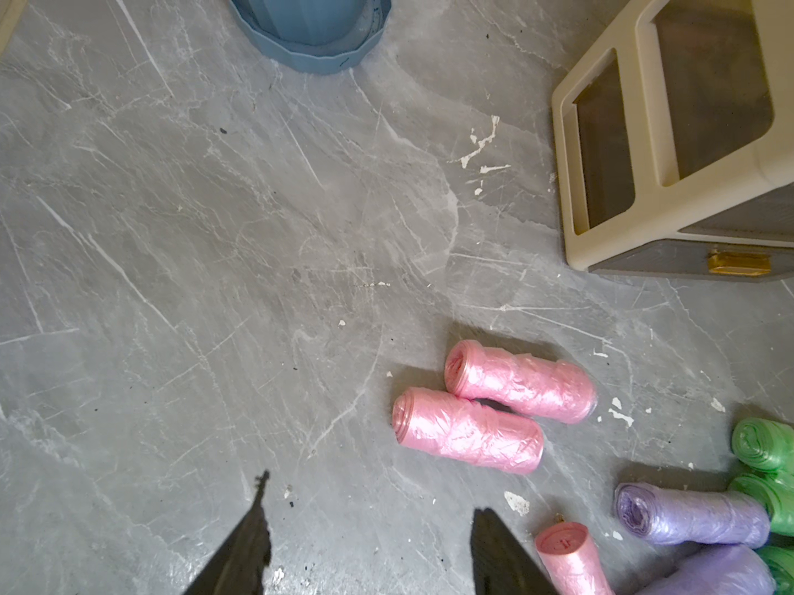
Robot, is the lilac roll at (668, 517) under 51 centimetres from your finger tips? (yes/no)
yes

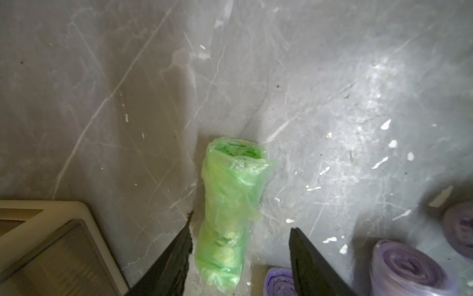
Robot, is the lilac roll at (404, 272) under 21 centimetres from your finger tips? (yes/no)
yes

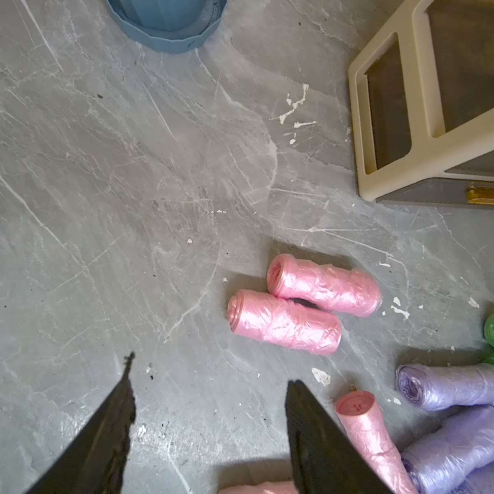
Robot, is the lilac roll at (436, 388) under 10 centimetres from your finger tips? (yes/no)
no

